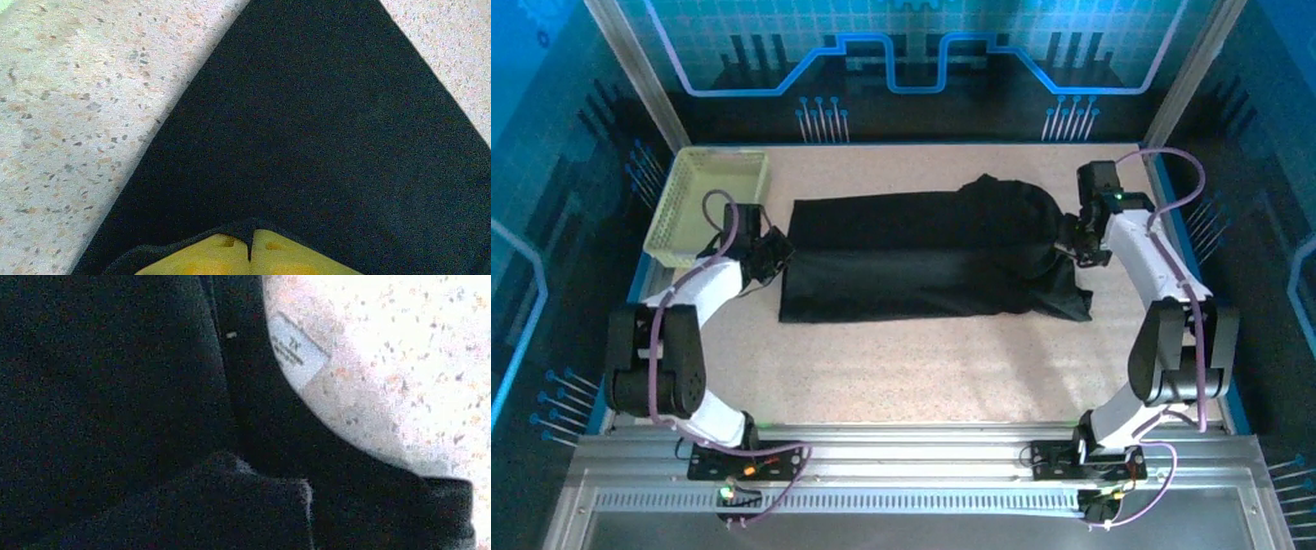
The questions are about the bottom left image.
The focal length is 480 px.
### How much is the width of the small white rectangular tag located at (298, 349)?
Approximately 0.6 inches

### Roughly how long would you say the small white rectangular tag located at (298, 349) is?
Approximately 1.1 inches

